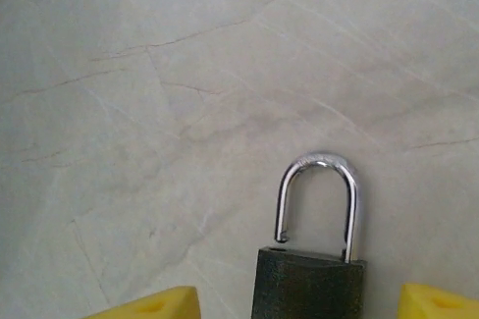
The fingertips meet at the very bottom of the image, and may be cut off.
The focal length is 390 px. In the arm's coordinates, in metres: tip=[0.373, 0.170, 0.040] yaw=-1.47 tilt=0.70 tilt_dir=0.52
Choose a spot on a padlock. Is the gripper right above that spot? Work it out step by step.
Padlock: at (307, 303)
Spot straight below the gripper: (314, 295)
Offset right in the picture: about -0.002 m
Offset up in the picture: about -0.003 m
Picture right, in the arm's axes = (cos(yaw), sin(yaw)) = (cos(-1.47), sin(-1.47)) = (0.101, -0.995)
Picture up, in the arm's axes = (-sin(yaw), cos(yaw)) = (0.995, 0.101)
Move = offset right * picture right + offset up * picture up = -0.002 * (0.101, -0.995) + (-0.003) * (0.995, 0.101) = (-0.003, 0.002) m
Target = tip + move = (0.373, 0.170) + (-0.003, 0.002) = (0.370, 0.172) m
Distance to move = sqrt((-0.003)^2 + 0.002^2) = 0.004 m
Lined up (within 0.02 m)? 0.004 < 0.02, so yes
